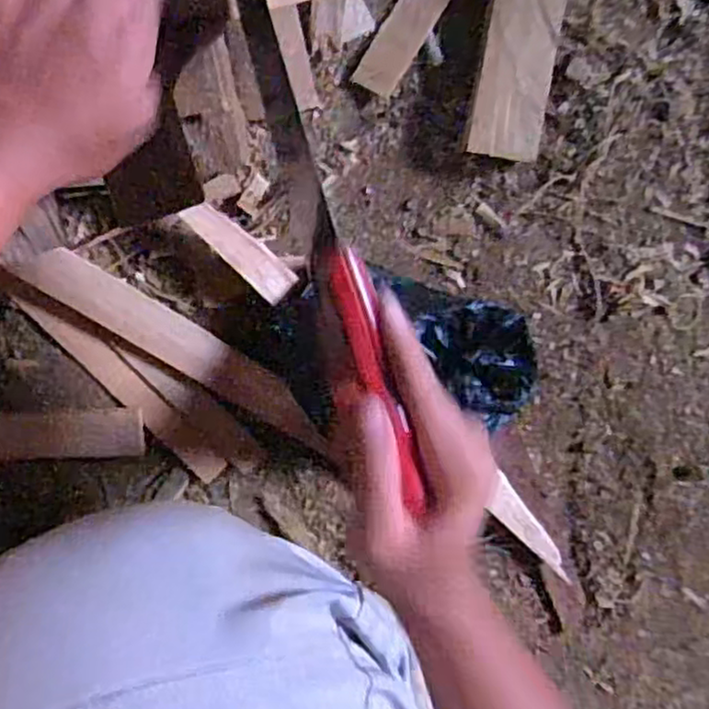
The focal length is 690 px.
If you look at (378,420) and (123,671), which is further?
(378,420)

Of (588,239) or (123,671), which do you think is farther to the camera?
(588,239)

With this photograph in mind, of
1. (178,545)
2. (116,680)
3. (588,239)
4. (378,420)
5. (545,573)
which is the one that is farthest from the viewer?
(545,573)

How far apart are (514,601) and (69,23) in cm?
52.2

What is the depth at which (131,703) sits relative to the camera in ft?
0.706

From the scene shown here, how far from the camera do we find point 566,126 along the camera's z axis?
499mm

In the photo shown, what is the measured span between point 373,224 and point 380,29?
13.9 cm

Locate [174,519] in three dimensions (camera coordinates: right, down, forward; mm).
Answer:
(-74, 66, 284)

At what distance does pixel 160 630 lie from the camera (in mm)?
232

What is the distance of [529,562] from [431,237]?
26.7 cm

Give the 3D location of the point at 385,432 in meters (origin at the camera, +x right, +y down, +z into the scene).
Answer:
(0.013, 0.035, 0.331)

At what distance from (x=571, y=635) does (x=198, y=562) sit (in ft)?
1.416

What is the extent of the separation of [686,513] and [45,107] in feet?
1.783

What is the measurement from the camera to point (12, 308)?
51.6 centimetres

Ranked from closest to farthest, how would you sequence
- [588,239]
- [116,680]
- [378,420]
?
[116,680], [378,420], [588,239]

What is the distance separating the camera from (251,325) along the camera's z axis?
1.701 feet

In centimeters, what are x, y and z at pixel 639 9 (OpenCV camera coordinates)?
(20.1, -24.5, 48.6)

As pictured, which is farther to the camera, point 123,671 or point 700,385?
point 700,385

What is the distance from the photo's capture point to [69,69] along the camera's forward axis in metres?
0.300

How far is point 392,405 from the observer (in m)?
0.336

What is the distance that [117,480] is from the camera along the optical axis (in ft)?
1.849

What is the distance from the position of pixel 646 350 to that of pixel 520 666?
25.6 centimetres

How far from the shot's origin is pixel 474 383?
0.523m
